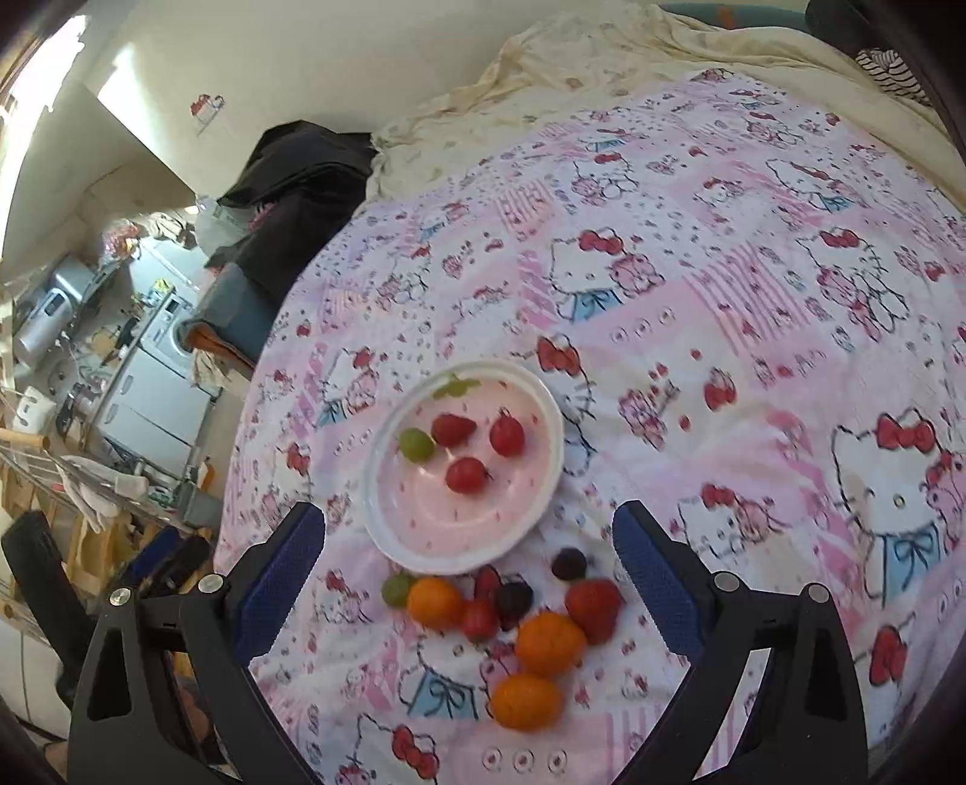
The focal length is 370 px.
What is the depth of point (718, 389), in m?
0.222
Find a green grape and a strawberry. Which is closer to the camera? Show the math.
Green grape: pixel (417, 448), depth ≈ 34.2 cm
Strawberry: pixel (595, 601), depth ≈ 18.8 cm
Compare the depths: 18.8 < 34.2
Answer: strawberry
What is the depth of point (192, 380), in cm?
82.5
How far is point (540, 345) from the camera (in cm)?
32.6
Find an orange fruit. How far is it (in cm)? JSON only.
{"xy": [551, 644], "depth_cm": 17.8}
